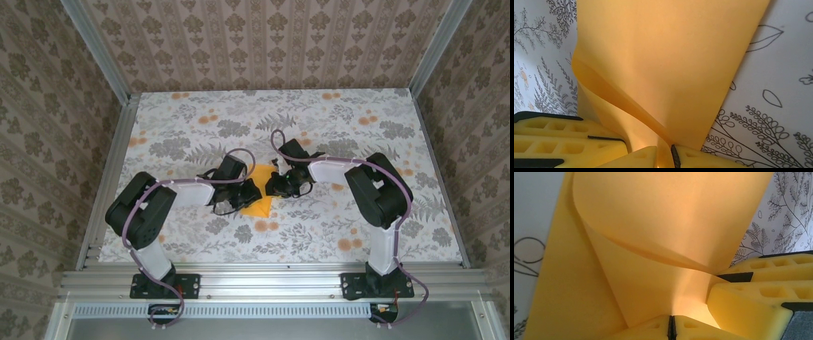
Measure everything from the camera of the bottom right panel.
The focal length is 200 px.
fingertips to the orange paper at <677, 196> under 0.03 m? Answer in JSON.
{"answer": false}
